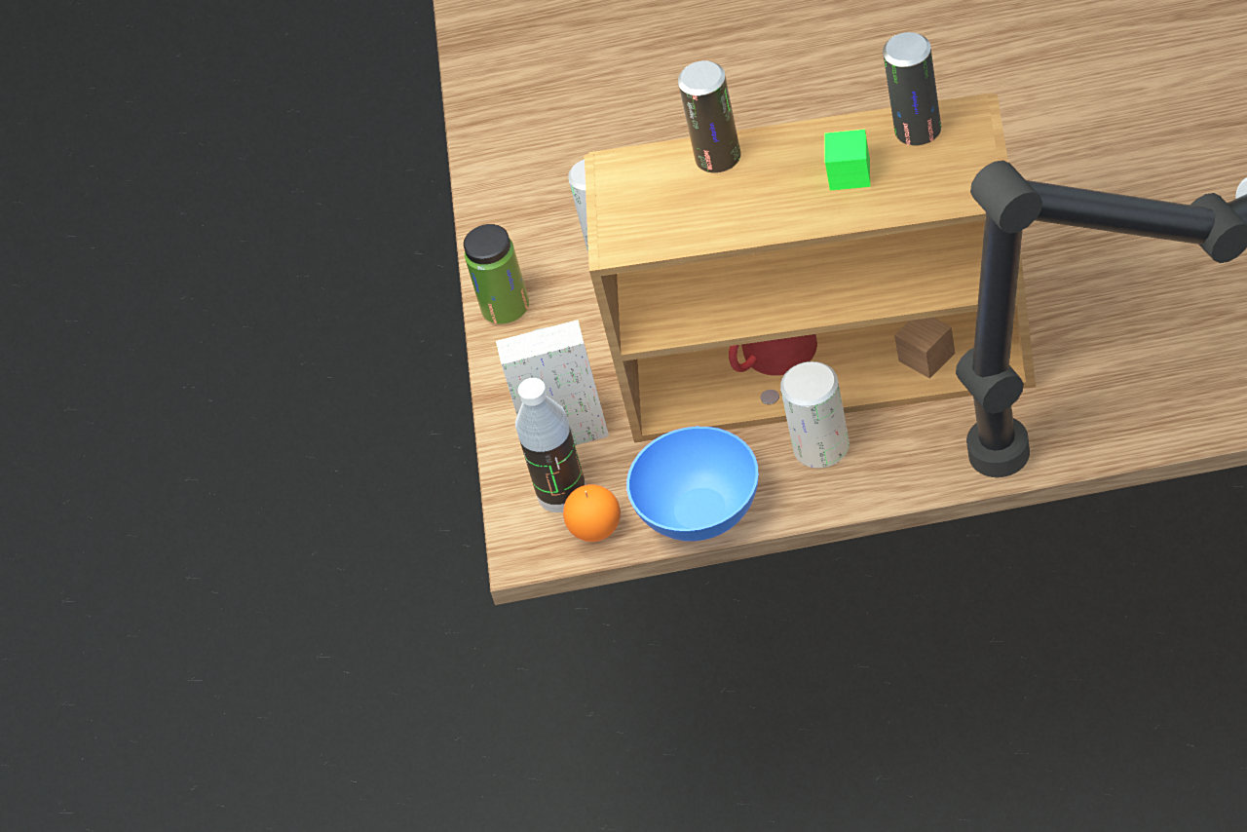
the spot at (625, 366) camera depth ... 3.8 m.
the bowl at (693, 482) z-depth ... 3.8 m.
measured distance the bottle at (547, 446) to the bowl at (693, 482) ... 0.2 m.
camera range to the bottle at (547, 446) ... 3.8 m.
the spot at (382, 63)-the spot at (740, 398) closer to camera ... The spot at (740, 398).
closest between the spot at (878, 213) and the spot at (504, 607) ... The spot at (878, 213).
viewer distance to the can at (912, 89) ... 3.6 m.
